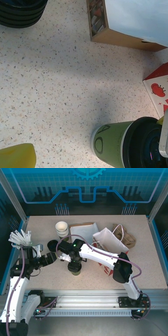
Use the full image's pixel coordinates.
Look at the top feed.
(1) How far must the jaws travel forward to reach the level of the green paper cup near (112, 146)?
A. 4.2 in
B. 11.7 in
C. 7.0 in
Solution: A
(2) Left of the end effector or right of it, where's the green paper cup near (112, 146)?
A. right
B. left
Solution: A
